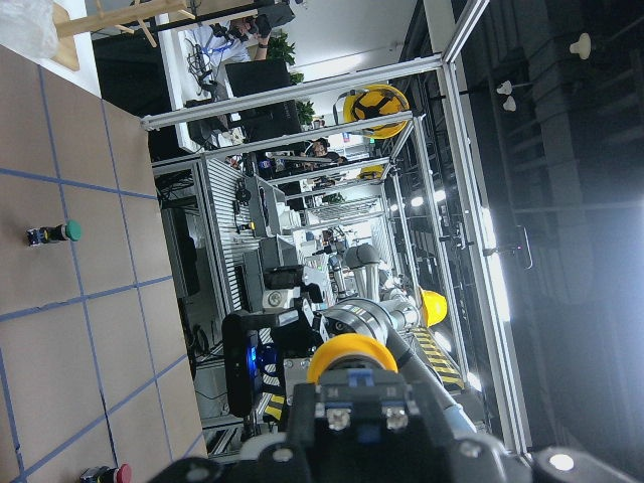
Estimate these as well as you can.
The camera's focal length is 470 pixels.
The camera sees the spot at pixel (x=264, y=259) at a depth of eight feet.
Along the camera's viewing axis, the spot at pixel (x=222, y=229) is seven feet out.
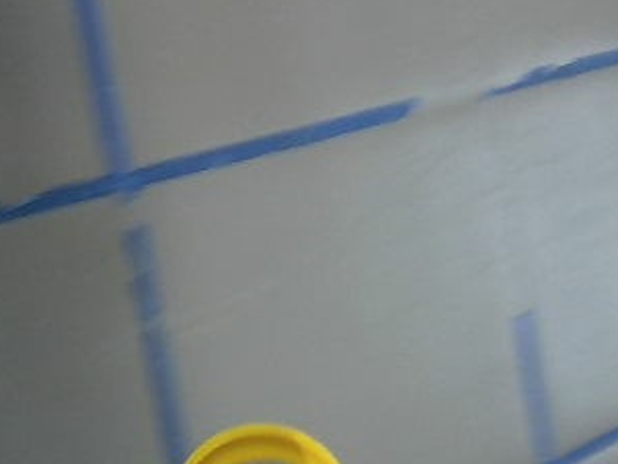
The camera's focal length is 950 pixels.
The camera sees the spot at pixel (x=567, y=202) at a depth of two feet.
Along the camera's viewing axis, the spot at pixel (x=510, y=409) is two feet out.
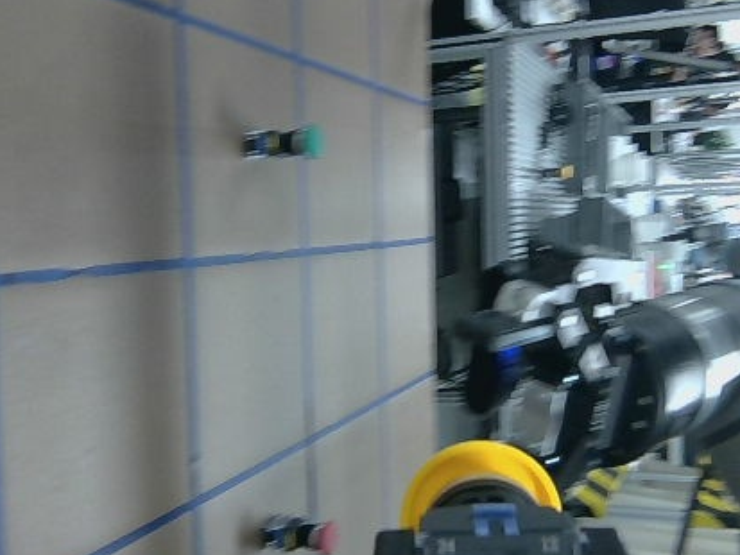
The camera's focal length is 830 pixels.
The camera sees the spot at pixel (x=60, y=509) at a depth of two feet.
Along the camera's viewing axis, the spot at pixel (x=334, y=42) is four feet out.
